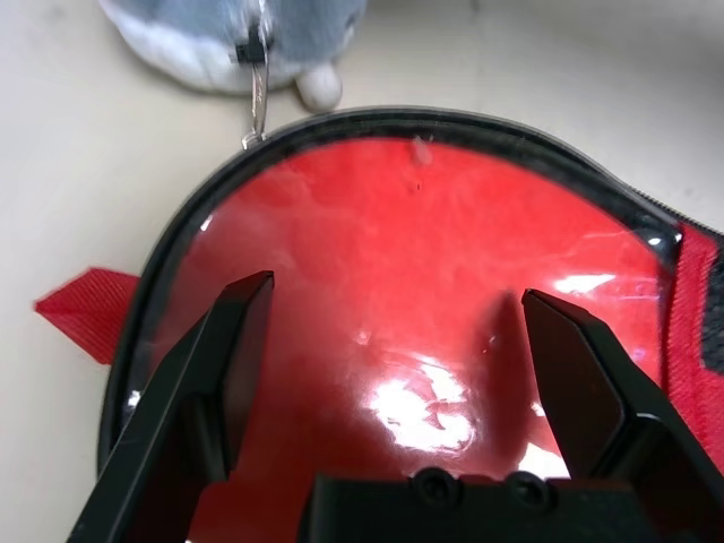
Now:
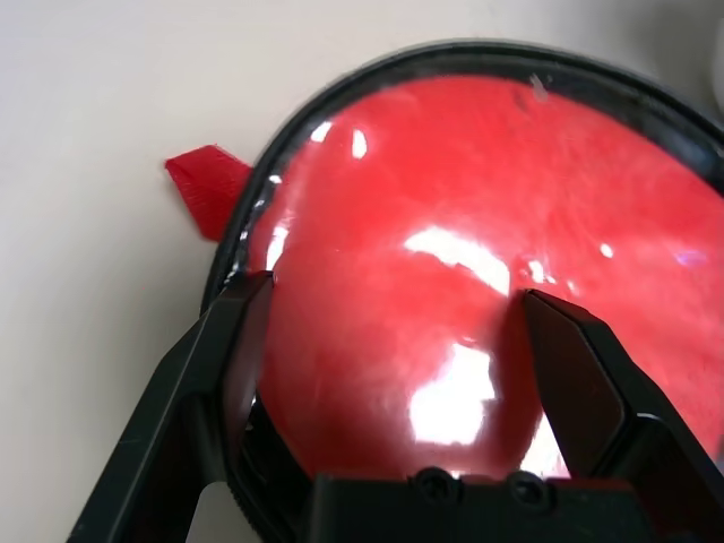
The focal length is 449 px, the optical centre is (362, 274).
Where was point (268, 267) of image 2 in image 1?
hidden
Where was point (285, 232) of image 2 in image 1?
hidden
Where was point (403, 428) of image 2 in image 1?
hidden
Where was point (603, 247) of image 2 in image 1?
hidden
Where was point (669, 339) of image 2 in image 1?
hidden
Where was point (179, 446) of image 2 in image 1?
on the gripper
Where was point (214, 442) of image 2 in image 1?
on the gripper
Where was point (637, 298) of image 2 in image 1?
hidden
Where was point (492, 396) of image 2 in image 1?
hidden
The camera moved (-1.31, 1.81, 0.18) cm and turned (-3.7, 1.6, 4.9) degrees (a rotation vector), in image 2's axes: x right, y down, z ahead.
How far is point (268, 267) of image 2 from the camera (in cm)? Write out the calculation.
In image 1: hidden, so can't triangulate
Depth by eye ≈ 13.0 cm
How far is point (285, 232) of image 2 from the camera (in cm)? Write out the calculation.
In image 1: hidden, so can't triangulate
Depth by eye ≈ 13.3 cm
